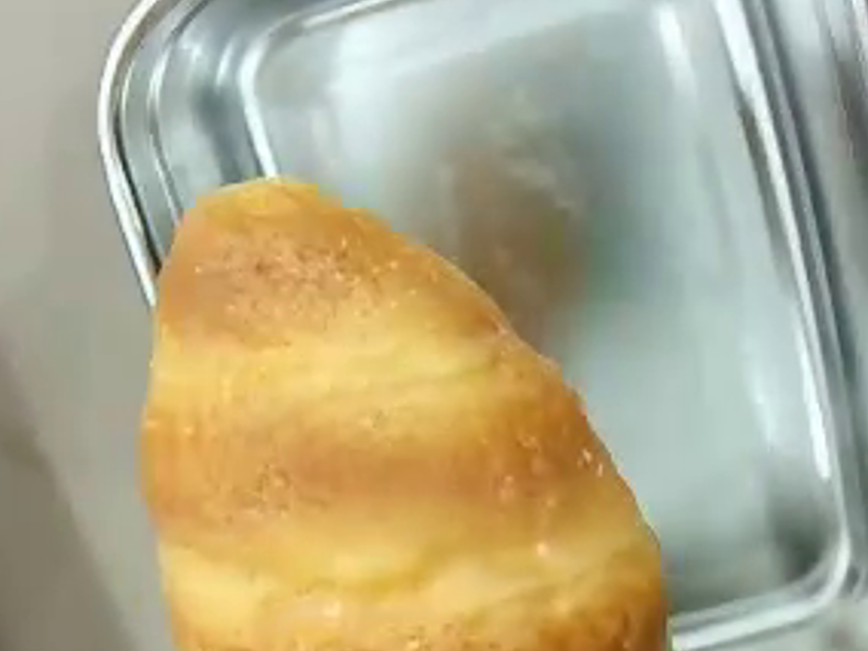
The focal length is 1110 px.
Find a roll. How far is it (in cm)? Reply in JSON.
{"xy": [395, 573], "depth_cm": 9.9}
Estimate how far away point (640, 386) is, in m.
0.243
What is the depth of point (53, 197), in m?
0.237
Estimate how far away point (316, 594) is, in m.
0.099
